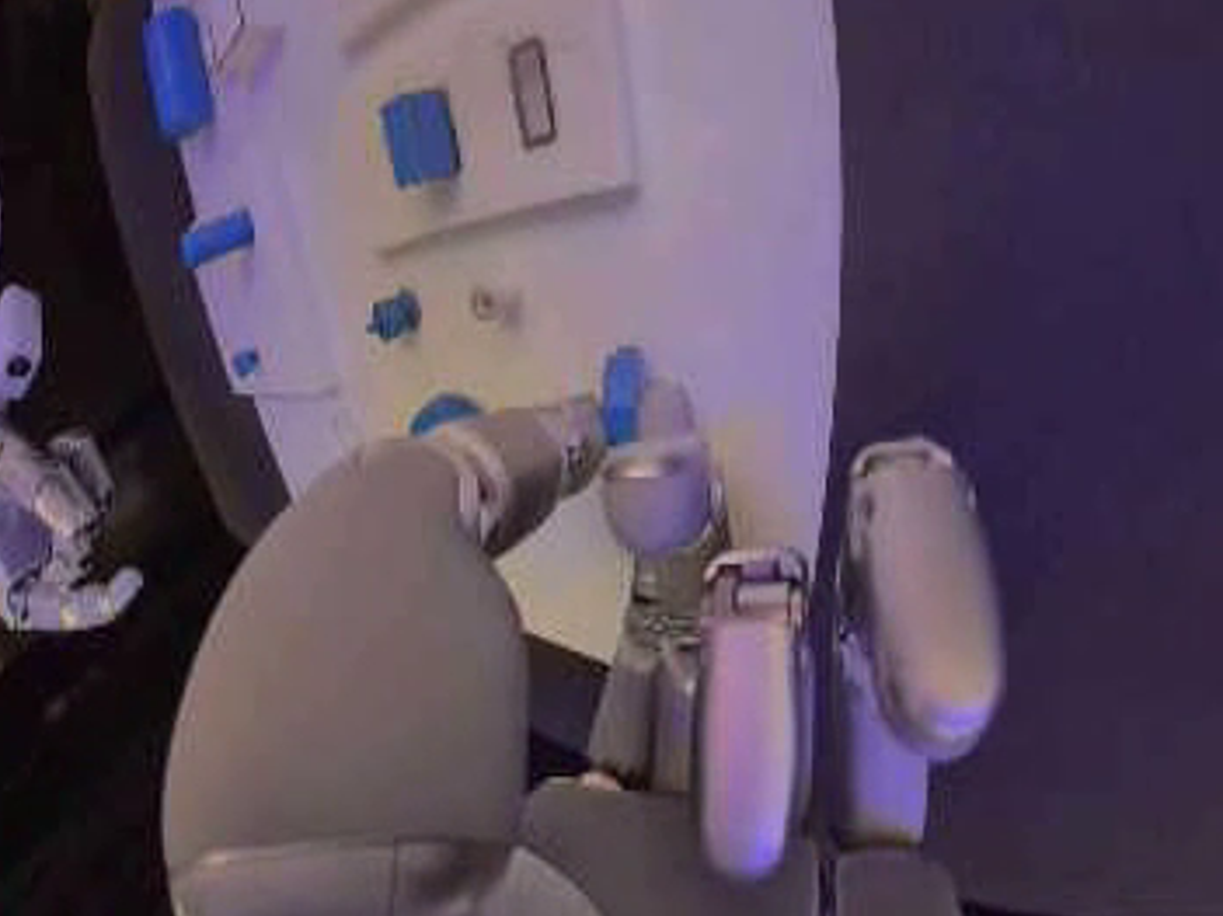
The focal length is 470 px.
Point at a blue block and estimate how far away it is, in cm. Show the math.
Position in the image: (419, 127)
Endpoints: (411, 92), (429, 181)
Size in pixels = sqrt((429 - 411)**2 + (181 - 92)**2) = 91 px
True size ~ 2.3 cm
Depth = focal length * true size / size in pixels = 470 * 2.3 / 91 = 11.9 cm
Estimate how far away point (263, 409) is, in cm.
31.7
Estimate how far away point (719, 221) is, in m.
0.109
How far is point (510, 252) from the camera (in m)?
0.145
